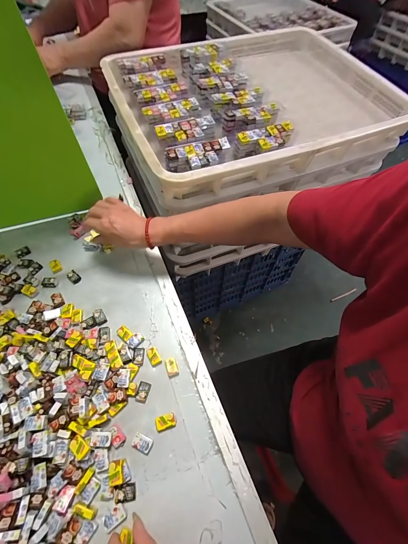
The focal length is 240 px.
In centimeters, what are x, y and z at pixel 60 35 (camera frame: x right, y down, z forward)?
(-60.5, -98.4, 105.2)

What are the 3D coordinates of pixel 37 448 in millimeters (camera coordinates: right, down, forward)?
(-209, 222, 284)

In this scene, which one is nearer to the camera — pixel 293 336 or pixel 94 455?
pixel 94 455

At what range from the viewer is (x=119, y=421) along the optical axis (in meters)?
0.331

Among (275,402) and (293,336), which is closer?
(275,402)

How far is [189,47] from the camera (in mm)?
694

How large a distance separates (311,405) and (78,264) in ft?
1.564

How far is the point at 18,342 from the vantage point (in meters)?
0.370

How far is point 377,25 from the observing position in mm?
1818

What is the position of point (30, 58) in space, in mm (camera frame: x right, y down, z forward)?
(-226, -275, 323)

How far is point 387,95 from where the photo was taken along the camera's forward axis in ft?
2.121

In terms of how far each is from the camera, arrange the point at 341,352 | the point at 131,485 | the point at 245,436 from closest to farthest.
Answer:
the point at 341,352, the point at 131,485, the point at 245,436

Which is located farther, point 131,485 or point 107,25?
point 107,25

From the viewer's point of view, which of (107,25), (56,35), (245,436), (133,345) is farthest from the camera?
(56,35)

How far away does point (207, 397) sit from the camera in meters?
0.353

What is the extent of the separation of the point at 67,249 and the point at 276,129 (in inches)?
19.34

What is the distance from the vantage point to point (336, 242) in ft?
0.840

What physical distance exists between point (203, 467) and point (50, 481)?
194mm

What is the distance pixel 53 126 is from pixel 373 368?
21.47 inches

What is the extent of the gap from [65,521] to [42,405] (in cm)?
13.9

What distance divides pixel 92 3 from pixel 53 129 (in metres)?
0.750

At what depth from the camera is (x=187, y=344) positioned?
0.395 metres

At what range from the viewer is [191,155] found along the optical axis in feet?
1.466
